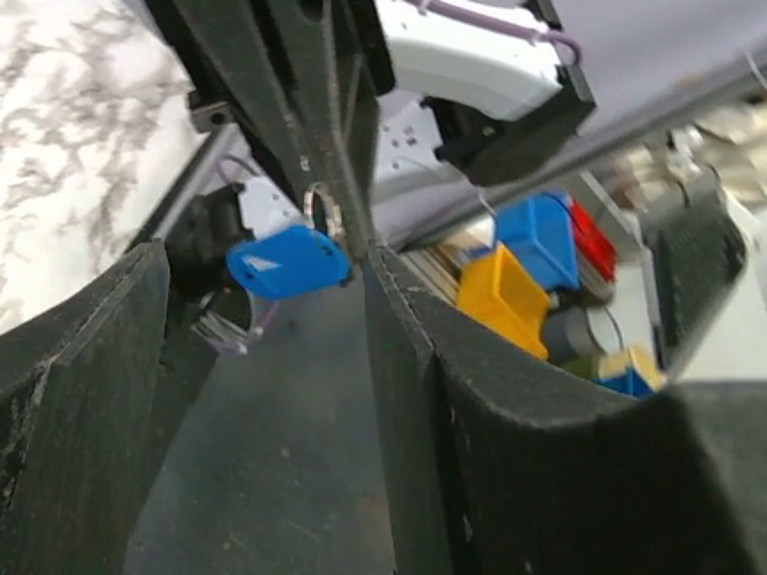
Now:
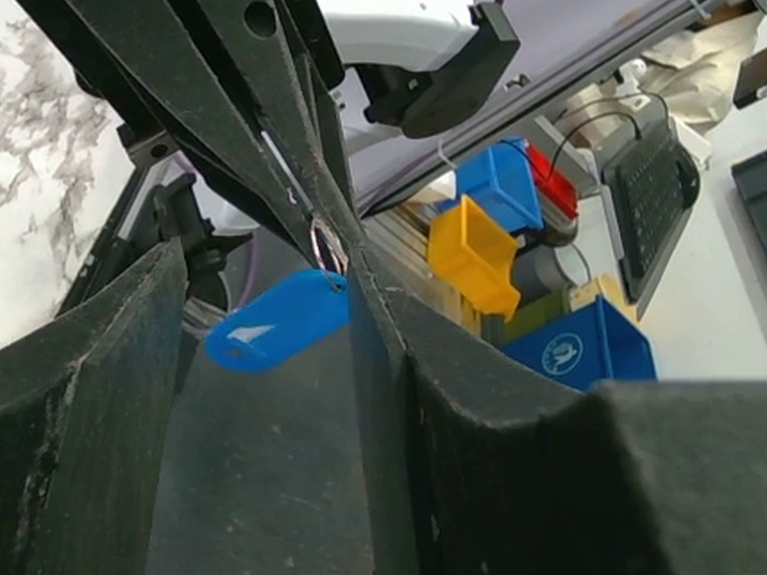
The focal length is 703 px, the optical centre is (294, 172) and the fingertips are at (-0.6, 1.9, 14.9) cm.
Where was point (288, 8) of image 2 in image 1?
[350, 10]
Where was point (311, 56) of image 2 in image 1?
[365, 58]
